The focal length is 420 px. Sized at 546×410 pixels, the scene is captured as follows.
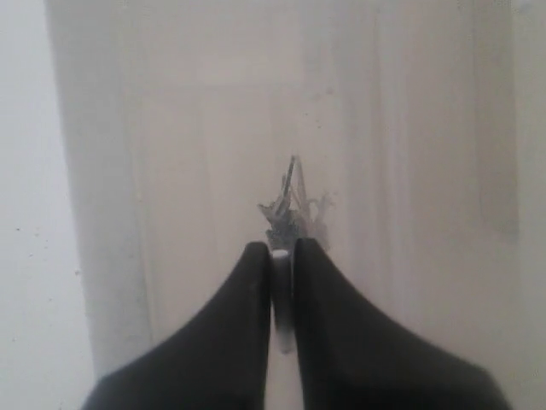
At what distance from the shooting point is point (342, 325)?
0.249 feet

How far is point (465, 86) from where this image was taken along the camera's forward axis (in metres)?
0.154

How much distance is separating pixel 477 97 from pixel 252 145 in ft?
0.278

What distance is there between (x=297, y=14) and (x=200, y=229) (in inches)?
3.11

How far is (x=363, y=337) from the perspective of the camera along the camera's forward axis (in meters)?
0.071

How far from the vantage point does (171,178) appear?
0.447 ft

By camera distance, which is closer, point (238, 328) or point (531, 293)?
point (238, 328)

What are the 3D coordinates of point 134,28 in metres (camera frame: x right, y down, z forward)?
(-0.042, -0.048, 0.129)

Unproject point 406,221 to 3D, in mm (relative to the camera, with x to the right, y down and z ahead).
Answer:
(49, 13, 152)

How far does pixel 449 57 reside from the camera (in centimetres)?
15.2

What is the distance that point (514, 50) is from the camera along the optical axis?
156mm

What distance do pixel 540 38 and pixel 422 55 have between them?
4.6 cm

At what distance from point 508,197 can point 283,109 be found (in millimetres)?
92

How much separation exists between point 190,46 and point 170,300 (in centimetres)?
8.2

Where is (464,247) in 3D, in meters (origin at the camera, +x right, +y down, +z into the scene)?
(0.071, 0.023, 0.156)

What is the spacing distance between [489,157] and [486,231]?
2.7 centimetres

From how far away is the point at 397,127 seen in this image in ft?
0.487

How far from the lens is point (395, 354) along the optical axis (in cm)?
6.8

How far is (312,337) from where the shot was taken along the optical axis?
0.236ft

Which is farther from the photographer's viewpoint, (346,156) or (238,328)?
(346,156)
